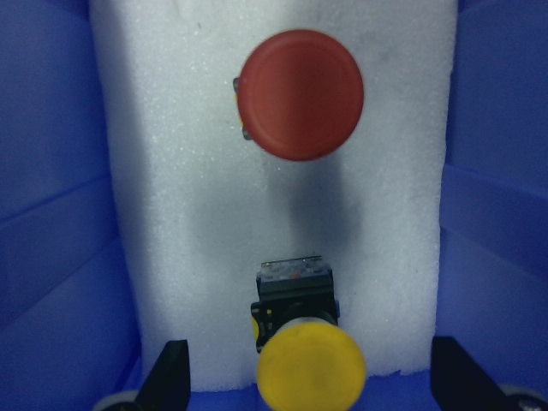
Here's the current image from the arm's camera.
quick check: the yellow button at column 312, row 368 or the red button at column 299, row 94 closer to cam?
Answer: red button
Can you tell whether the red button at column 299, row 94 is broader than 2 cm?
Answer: yes
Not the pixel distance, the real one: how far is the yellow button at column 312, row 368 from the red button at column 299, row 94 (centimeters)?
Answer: 9
